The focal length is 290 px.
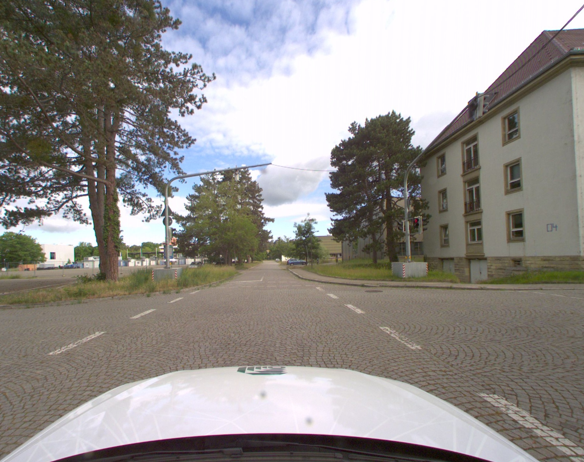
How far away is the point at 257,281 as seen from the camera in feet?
64.1

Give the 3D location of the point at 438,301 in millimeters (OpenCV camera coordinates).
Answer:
(4362, 2149, 9409)

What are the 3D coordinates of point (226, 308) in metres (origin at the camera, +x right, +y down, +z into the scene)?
(-2.03, 2.32, 8.64)

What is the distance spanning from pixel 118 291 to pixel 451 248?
29.0 m

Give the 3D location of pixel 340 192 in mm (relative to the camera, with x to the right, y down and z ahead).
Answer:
(5552, -4472, 36673)

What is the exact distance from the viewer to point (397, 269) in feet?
59.5

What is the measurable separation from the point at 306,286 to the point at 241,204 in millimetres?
45487

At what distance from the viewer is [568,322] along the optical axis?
6802mm

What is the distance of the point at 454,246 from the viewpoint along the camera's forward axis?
29.8 metres

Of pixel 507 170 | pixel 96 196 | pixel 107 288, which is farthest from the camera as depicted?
pixel 507 170

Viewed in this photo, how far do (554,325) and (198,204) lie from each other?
5294 centimetres

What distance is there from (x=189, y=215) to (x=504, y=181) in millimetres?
47457

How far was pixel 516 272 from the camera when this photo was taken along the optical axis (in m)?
22.7

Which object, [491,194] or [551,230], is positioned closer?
[551,230]

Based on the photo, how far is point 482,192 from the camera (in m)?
26.1

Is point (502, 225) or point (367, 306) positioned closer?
point (367, 306)

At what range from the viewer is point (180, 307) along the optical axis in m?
8.95

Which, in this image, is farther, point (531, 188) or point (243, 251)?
point (243, 251)

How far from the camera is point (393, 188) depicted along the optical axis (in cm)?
2914

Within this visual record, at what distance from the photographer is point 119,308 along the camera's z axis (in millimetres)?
9181

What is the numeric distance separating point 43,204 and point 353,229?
25.5 m

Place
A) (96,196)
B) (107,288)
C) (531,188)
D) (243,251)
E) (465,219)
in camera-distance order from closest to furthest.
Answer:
(107,288)
(96,196)
(531,188)
(465,219)
(243,251)

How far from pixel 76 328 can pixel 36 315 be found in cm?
328
